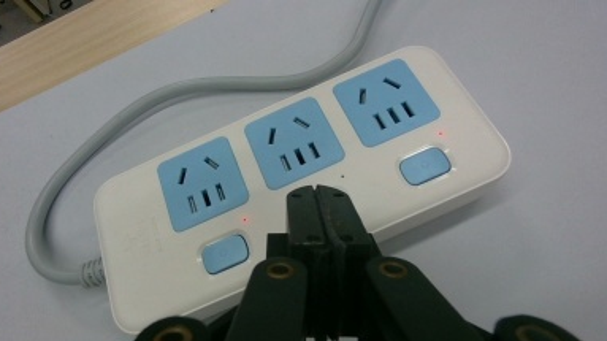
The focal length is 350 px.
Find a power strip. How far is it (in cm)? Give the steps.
Location: (385, 135)
Edge pixels: (105, 270), (477, 107)
Size in the image = √((477 - 105)² + (270 - 107)²) = 406 px
Actual size ≈ 16.3 cm
Distance from the camera = focal length · actual size / size in the image = 350 · 16.3 / 406 = 14.1 cm
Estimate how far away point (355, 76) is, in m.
0.15
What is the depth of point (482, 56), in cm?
17.9
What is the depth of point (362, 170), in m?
0.14
